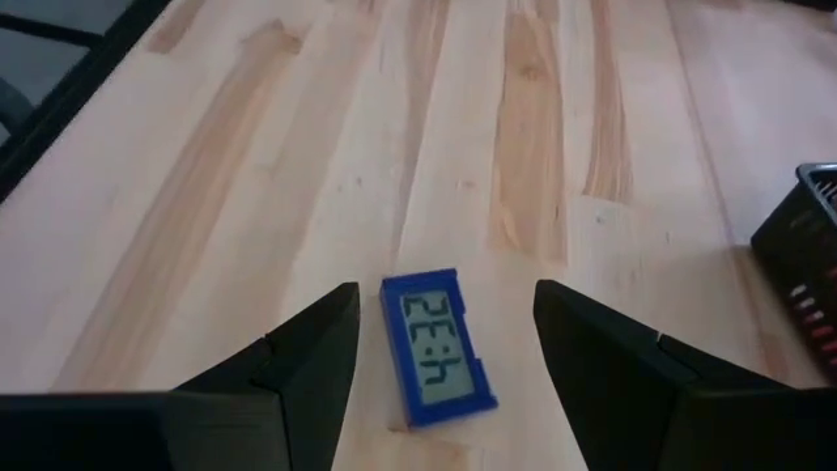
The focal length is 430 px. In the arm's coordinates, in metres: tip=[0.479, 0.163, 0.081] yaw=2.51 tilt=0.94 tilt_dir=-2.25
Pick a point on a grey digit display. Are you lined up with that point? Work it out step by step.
Grey digit display: pixel (440, 360)
Where the gripper would land if lowered vertically: (431, 381)
Error right in the image ≈ 0.004 m
Error up in the image ≈ 0.009 m
Image right, in the arm's axes = (cos(yaw), sin(yaw)) = (cos(2.51), sin(2.51)) = (-0.807, 0.590)
Image up, in the arm's axes = (-sin(yaw), cos(yaw)) = (-0.590, -0.807)
Move = error right × image right + error up × image up = 0.004 × (-0.807, 0.590) + 0.009 × (-0.590, -0.807) = (-0.009, -0.005) m
Goal = tip + move = (0.479, 0.163) + (-0.009, -0.005) = (0.470, 0.158) m
Length of the move = √((-0.009)² + (-0.005)²) = 0.010 m
Lined up (within 0.02 m)? 0.010 < 0.02, so yes
